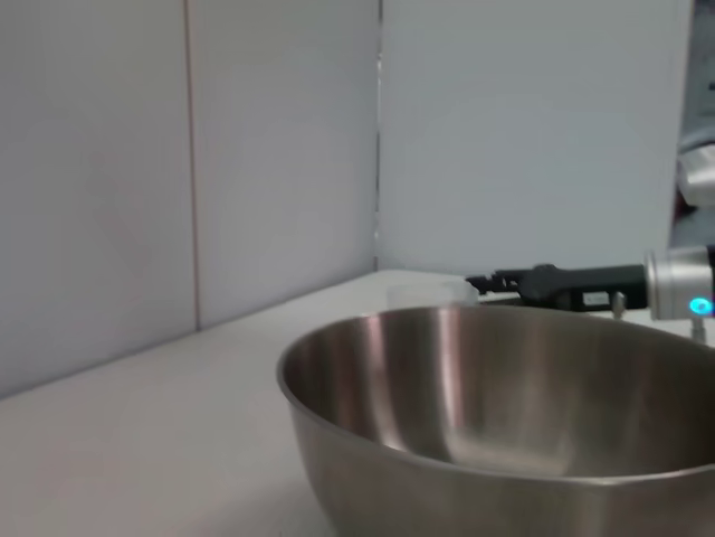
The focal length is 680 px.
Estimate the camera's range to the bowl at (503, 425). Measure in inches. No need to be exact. 16 in
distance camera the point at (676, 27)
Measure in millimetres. 781 mm
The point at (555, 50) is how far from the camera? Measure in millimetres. 848 mm
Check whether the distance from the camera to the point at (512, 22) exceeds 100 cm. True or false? False
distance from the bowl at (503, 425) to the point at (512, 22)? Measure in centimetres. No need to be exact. 62 cm
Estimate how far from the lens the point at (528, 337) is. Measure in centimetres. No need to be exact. 41 cm
